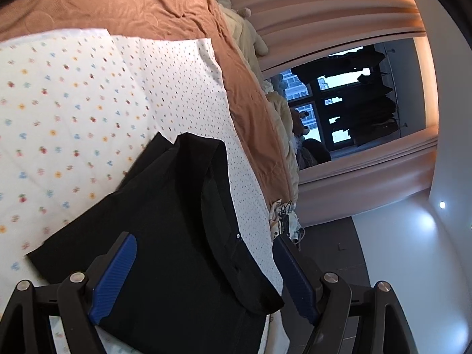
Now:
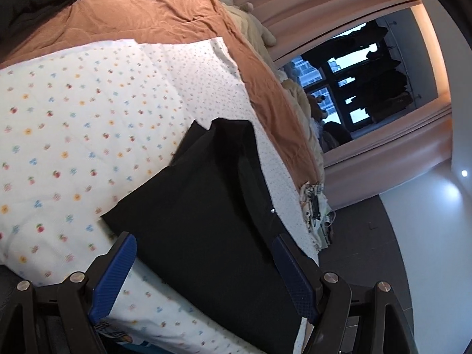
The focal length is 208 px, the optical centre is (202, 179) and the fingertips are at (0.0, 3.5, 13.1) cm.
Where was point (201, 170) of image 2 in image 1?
[156, 195]
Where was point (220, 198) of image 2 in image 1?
[176, 227]
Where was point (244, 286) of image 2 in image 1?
[195, 322]
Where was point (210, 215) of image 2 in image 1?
[161, 248]
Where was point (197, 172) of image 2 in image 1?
[151, 197]
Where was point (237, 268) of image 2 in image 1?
[188, 304]
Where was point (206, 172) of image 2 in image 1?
[161, 198]
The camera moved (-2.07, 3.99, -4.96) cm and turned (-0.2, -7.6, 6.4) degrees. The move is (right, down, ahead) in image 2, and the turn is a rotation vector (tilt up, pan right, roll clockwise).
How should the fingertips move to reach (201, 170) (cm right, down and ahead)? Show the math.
In image 1: (156, 195)
Lens distortion: small
Without the rotation = (156, 195) rotated by (0.2, 7.6, -6.4) degrees = (186, 197)
Parallax in y = 197 - 170 = 27 px
Pixels from centre = 197 - 179 = 18 px
Depth = (focal length * move down - pixels from centre * move ahead) / parallax = (208 * 3.99 - 18 * (-4.96)) / 27 = (829.92 - (-89.28)) / 27 = 919.2 / 27 = 34.0 cm
Right of the camera = (x - centre x) * depth / focal length = (201 - 202) * 34.0 / 208 = -0.2 cm
Down from the camera = (y - centre y) * depth / focal length = (170 - 179) * 34.0 / 208 = -1.5 cm
From the fingertips = (right, down, depth) - fingertips = (-0.2, -1.5, 34.0) - (0.0, 3.5, 13.1) = (-0.2, -5.0, 20.9) cm
Between the fingers? no
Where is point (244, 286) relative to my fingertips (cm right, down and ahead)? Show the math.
In image 1: (195, 322)
Lens distortion: too large to triangulate
Depth: about 32.9 cm
Right of the camera: about 7.4 cm
Down from the camera: about 19.1 cm
From the fingertips = (right, down, depth) - fingertips = (7.4, 19.1, 32.9) - (0.0, 3.5, 13.1) = (7.4, 15.6, 19.8) cm
Between the fingers? no
